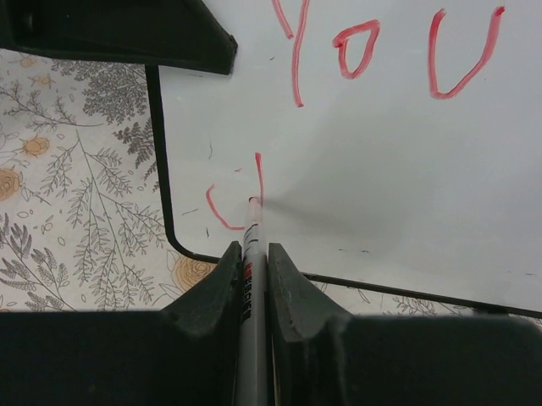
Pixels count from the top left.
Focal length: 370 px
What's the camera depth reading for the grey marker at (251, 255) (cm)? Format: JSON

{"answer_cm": 14.5}

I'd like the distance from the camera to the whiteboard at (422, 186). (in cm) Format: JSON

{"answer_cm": 18.5}

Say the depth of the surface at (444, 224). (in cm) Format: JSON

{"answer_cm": 19.8}

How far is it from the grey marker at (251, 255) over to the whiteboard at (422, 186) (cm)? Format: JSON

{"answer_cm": 9.7}

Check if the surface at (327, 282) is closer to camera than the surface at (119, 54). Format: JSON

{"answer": false}

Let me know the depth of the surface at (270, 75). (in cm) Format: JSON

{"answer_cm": 16.0}

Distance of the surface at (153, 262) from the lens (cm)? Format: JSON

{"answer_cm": 25.6}

